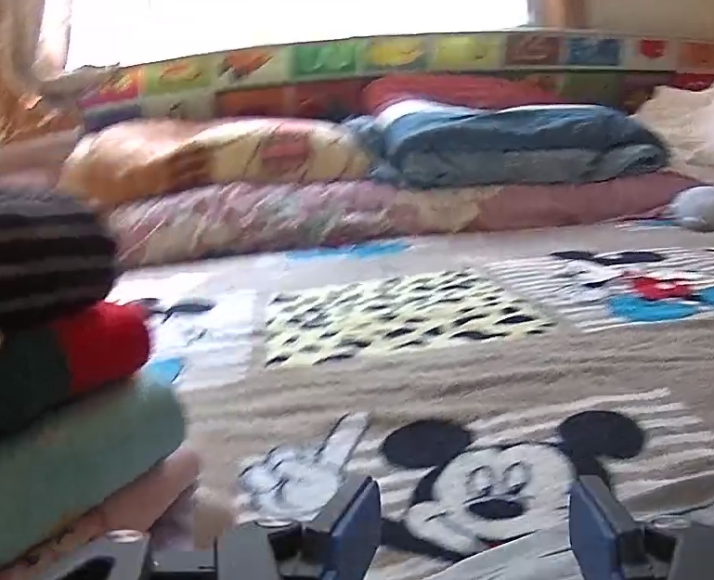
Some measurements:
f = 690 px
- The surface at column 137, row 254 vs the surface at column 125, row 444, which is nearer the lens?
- The surface at column 125, row 444
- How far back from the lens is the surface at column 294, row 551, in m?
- About 0.105 m
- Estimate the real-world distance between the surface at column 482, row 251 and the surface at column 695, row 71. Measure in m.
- About 1.139 m
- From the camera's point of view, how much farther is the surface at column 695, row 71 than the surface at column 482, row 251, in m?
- About 0.676 m
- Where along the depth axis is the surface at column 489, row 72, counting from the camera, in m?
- About 1.626 m
